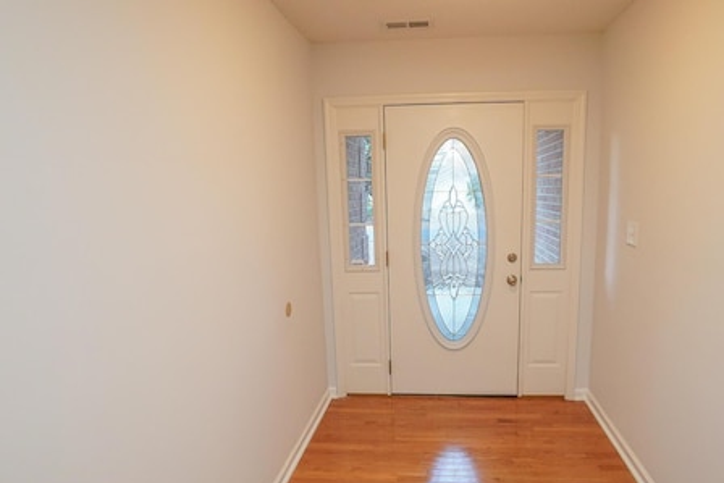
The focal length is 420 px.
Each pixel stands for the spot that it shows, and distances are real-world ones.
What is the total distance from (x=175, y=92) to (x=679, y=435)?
2275mm

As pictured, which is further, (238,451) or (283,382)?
(283,382)

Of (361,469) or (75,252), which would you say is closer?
(75,252)

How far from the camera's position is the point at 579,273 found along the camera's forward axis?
104 inches

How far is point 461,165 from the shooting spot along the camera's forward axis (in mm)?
2755

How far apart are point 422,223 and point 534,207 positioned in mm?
742

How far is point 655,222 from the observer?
182 cm

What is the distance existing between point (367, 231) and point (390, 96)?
2.89 feet

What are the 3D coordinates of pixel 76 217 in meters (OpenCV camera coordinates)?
(-0.63, -0.05, 1.05)

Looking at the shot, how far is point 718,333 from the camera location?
1344 millimetres

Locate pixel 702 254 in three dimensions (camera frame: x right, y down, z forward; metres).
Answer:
(1.29, 0.05, 1.45)

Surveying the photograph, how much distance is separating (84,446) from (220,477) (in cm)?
71

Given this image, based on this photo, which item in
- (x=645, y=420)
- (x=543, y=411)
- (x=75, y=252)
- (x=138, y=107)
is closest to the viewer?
(x=75, y=252)

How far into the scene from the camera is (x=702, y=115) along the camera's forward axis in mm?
1484

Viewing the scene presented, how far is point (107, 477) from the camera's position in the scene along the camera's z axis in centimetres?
110

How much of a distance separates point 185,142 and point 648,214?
1.98m

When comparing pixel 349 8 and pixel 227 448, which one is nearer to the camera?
pixel 227 448

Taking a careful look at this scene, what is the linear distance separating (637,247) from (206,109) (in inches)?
79.7

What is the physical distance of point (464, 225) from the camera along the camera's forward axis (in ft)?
9.16

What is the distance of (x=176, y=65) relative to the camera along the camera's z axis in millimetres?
1448

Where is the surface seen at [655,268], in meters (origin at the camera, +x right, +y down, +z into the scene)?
(1.36, 0.13, 1.80)

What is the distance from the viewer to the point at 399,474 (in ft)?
6.97

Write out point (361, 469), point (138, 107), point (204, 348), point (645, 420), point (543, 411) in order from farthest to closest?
point (543, 411) → point (361, 469) → point (645, 420) → point (204, 348) → point (138, 107)
